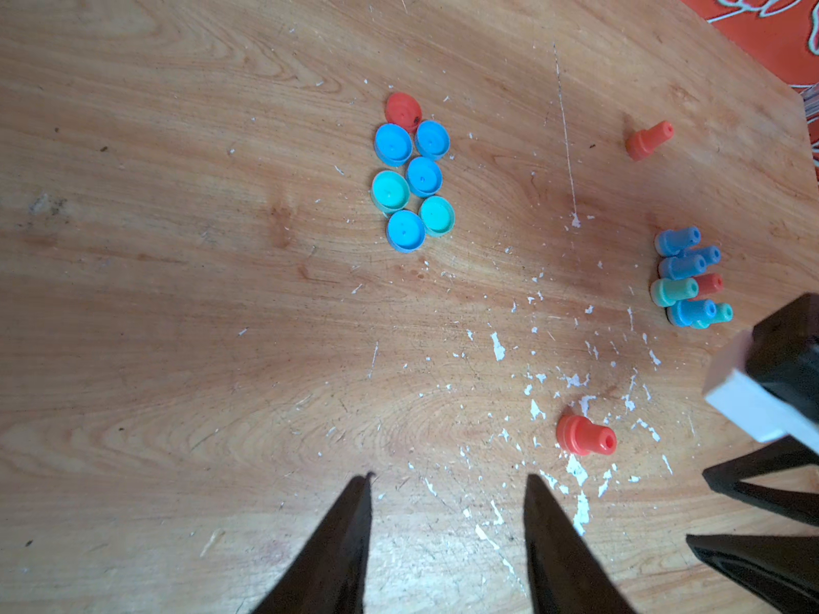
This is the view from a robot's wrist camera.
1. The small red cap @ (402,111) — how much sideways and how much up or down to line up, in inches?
1.2 in to the left and 3.4 in up
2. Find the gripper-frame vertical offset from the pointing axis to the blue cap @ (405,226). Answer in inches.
0.8 in up
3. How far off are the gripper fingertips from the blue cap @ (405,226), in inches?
approx. 6.8 in
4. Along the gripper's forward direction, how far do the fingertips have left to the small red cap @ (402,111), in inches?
approx. 8.7 in
